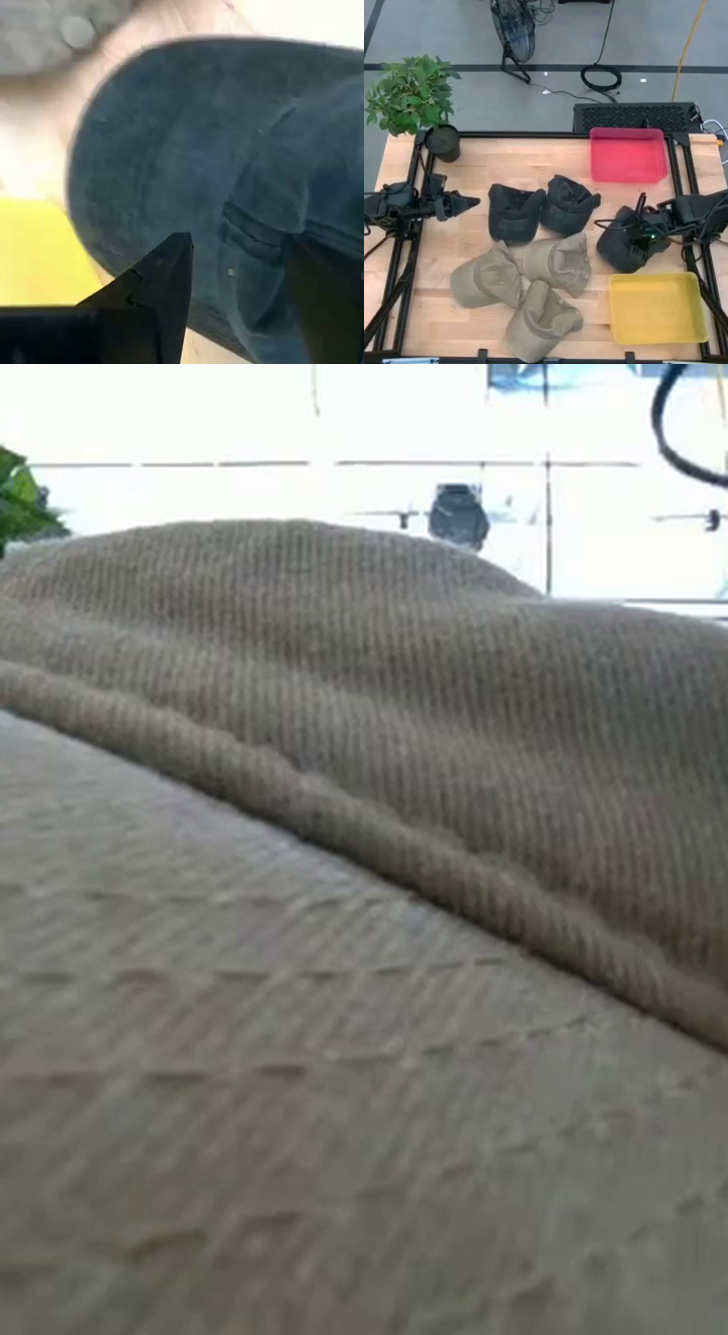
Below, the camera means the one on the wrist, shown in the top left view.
Q: fingertip offset to the hat at column 305, row 131 in gripper frame?
1. 3 centimetres right; 3 centimetres up; 2 centimetres forward 2. 3 centimetres left; 3 centimetres up; 2 centimetres forward 3. 3 centimetres right; 3 centimetres down; 2 centimetres forward 4. 3 centimetres left; 3 centimetres down; 2 centimetres forward
1. 3 centimetres right; 3 centimetres up; 2 centimetres forward
